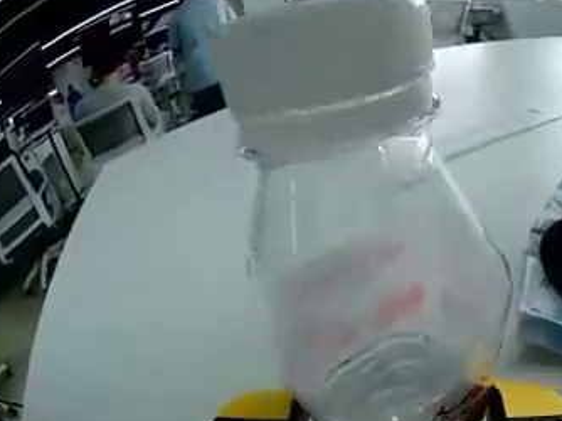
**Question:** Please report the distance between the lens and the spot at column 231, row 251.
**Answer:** 32.6 centimetres

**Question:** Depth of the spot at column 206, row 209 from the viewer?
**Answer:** 41.4 centimetres

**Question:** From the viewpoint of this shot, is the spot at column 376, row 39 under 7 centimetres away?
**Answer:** Yes

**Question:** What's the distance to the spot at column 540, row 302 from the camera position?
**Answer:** 16.2 centimetres

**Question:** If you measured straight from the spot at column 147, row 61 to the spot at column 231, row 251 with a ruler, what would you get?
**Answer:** 310.3 centimetres

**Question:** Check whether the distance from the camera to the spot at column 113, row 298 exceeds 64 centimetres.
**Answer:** No

